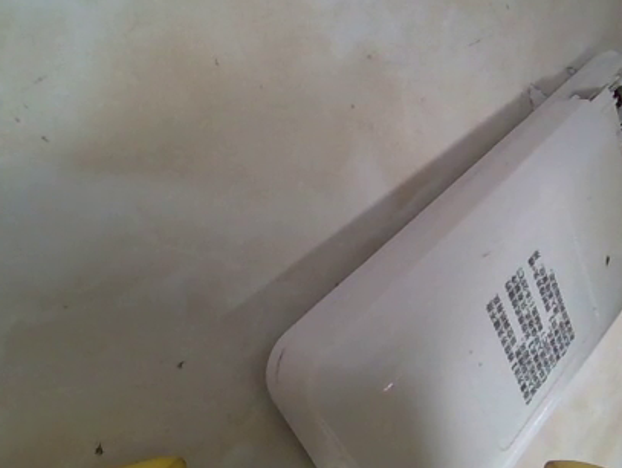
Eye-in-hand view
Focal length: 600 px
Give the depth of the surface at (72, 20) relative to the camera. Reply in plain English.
Approximately 8.4 centimeters.
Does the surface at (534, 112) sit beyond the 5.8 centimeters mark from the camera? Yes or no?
yes
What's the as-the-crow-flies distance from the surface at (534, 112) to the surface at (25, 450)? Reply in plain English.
About 11.7 centimeters apart.
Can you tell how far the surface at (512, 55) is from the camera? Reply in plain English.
It's 13.5 centimeters away.
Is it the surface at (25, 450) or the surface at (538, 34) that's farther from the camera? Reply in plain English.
Farther: the surface at (538, 34)
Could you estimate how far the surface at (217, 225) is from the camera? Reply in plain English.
Around 9.7 centimeters.
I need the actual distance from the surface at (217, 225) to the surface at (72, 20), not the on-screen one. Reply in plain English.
Around 3.4 centimeters, point to point.
